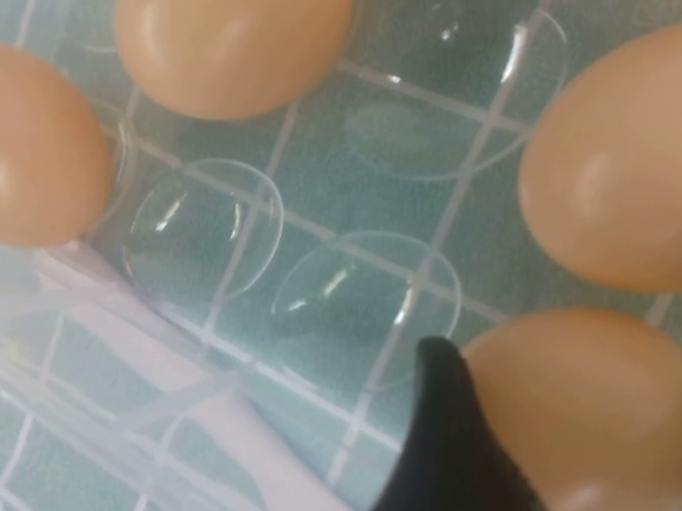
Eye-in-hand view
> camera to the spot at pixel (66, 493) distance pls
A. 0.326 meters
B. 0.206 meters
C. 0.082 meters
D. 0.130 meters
B. 0.206 meters
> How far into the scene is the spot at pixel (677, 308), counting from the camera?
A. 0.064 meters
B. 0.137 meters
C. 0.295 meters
B. 0.137 meters
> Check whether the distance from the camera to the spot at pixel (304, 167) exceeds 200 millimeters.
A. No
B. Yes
A. No
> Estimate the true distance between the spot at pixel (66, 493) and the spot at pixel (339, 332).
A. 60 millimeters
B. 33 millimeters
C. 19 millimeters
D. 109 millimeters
D. 109 millimeters
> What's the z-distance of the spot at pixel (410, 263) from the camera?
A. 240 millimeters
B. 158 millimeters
B. 158 millimeters
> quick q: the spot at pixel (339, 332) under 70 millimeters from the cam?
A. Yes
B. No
B. No
